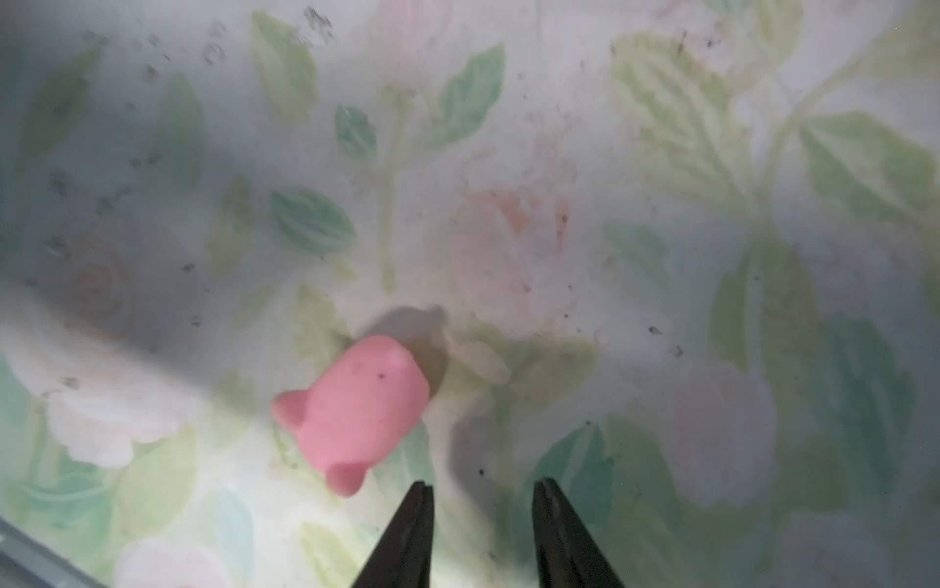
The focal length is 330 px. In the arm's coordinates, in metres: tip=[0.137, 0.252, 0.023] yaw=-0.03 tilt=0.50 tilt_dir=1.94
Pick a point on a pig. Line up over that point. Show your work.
Pig: pixel (361, 407)
Where the gripper would land: (485, 467)
Offset right in the picture ~ -0.032 m
Offset up in the picture ~ 0.023 m
Picture right, in the arm's axes = (cos(yaw), sin(yaw)) = (cos(-0.03), sin(-0.03)) = (1.000, -0.030)
Picture up, in the arm's axes = (-sin(yaw), cos(yaw)) = (0.030, 1.000)
Move = offset right * picture right + offset up * picture up = -0.032 * (1.000, -0.030) + 0.023 * (0.030, 1.000) = (-0.031, 0.024) m
New position = tip + move = (0.137, 0.252) + (-0.031, 0.024) = (0.106, 0.276) m
Distance to move = sqrt((-0.031)**2 + 0.024**2) = 0.039 m
Lined up already (within 0.02 m)? 0.039 >= 0.02, so no
